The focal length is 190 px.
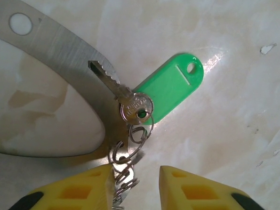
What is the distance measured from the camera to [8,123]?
0.289ft

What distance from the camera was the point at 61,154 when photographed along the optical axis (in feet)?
0.326

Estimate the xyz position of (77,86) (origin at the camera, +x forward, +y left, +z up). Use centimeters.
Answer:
(9.2, 3.1, 1.0)

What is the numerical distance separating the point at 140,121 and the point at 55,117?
45 millimetres

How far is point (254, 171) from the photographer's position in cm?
14.3

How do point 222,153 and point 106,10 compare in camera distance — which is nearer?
point 106,10

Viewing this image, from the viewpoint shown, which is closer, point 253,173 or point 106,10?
point 106,10

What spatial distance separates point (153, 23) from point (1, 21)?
0.224ft

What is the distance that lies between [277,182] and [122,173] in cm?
13.4

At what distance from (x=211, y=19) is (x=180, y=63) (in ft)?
0.096

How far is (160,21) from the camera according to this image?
0.095m

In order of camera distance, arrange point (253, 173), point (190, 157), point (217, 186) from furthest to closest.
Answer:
point (253, 173)
point (190, 157)
point (217, 186)

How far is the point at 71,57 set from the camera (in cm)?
8.8

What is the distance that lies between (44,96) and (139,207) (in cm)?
9.3

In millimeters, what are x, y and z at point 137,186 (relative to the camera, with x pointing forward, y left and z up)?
(118, 2, -52)

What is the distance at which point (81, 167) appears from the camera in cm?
10.4

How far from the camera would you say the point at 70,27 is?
85 mm

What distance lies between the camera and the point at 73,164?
102 millimetres

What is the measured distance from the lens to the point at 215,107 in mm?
118

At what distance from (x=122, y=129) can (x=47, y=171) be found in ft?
0.154

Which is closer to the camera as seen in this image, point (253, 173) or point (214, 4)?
point (214, 4)

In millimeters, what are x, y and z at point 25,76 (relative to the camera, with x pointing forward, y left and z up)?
(85, 54, 13)

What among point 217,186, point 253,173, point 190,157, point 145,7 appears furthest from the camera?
point 253,173
